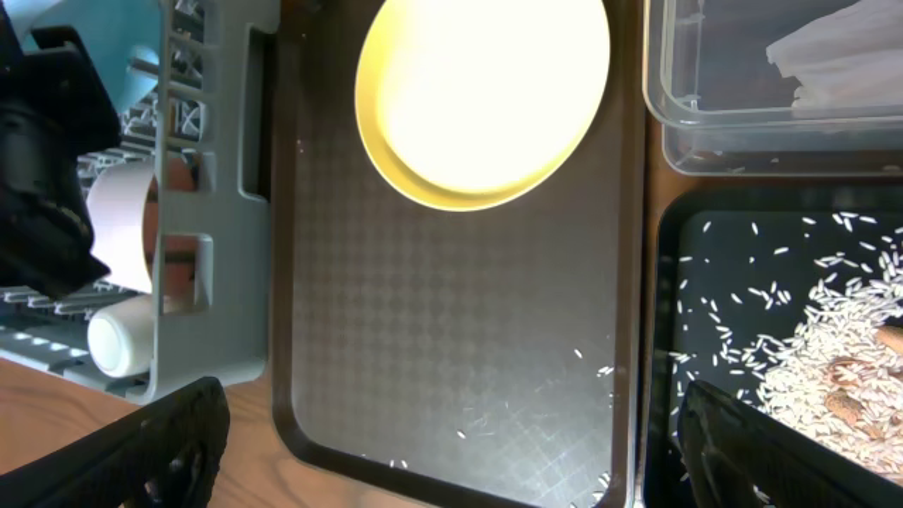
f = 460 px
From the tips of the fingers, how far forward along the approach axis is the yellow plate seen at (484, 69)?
About 27.4 cm
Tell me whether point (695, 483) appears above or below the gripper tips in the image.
Below
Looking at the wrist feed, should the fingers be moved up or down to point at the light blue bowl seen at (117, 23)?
Up
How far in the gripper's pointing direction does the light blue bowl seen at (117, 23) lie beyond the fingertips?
About 28.4 cm
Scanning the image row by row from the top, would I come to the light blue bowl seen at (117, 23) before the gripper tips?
Yes
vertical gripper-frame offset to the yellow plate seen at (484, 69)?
5.4 cm up
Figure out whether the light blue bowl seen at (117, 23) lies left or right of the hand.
Left
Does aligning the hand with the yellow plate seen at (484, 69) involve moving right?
Yes
